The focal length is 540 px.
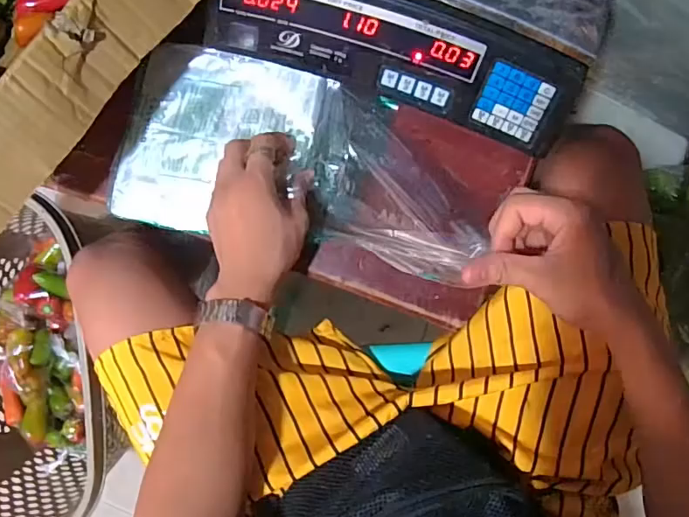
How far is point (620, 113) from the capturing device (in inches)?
36.08

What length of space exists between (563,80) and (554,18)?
59mm

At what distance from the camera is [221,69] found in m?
0.51

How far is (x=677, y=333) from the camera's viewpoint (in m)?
0.58

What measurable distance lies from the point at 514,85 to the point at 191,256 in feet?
1.17

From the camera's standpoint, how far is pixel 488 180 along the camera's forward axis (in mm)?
512

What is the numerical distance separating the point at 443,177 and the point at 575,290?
20.5cm

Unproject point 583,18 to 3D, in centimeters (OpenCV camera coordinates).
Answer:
(20.4, -21.1, 39.7)

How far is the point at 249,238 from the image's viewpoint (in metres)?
0.44

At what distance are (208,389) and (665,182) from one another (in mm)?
737

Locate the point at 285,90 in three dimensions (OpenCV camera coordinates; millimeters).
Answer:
(-54, -165, 507)

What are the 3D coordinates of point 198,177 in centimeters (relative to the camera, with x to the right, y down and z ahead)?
(-13.9, -8.1, 50.8)

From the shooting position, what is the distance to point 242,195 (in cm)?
44.9

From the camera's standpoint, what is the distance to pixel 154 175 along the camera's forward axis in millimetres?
510

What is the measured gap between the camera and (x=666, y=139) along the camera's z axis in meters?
0.93

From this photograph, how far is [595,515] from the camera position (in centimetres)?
38.9
